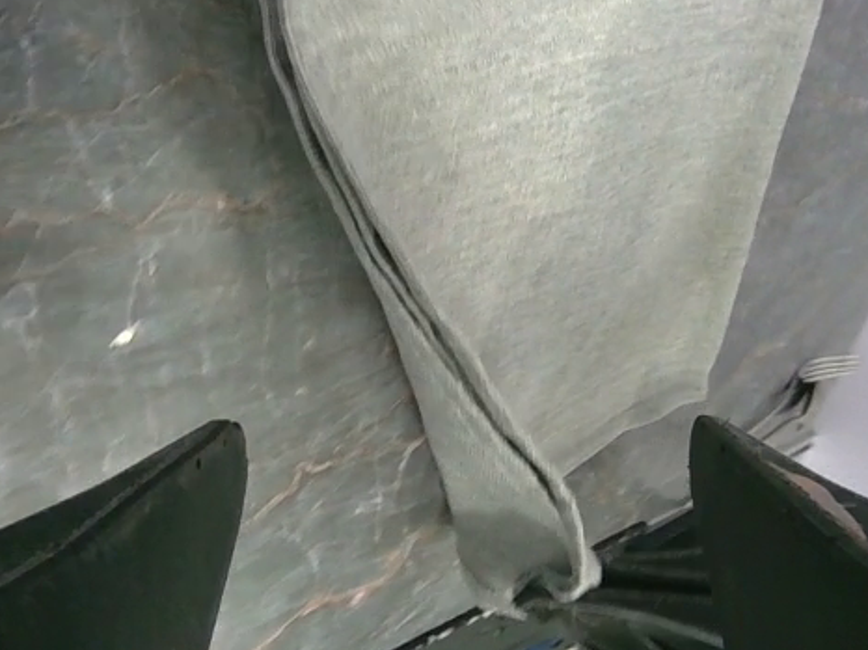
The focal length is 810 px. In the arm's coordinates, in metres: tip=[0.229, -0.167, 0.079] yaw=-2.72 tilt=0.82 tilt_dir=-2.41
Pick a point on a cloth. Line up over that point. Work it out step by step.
Cloth: at (539, 38)
Going straight down, the gripper lands at: (245, 281)
Gap right in the picture ≈ 0.090 m
Gap up in the picture ≈ 0.039 m
Picture right, in the arm's axes = (cos(yaw), sin(yaw)) = (cos(-2.72), sin(-2.72)) = (-0.912, -0.409)
Picture up, in the arm's axes = (-sin(yaw), cos(yaw)) = (0.409, -0.912)
Move = gap right · picture right + gap up · picture up = 0.090 · (-0.912, -0.409) + 0.039 · (0.409, -0.912) = (-0.066, -0.072) m
New position = tip + move = (0.229, -0.167) + (-0.066, -0.072) = (0.163, -0.239) m
Length of the move = √((-0.066)² + (-0.072)²) = 0.098 m
Lined up already (within 0.02 m)? 0.098 ≥ 0.02, so no
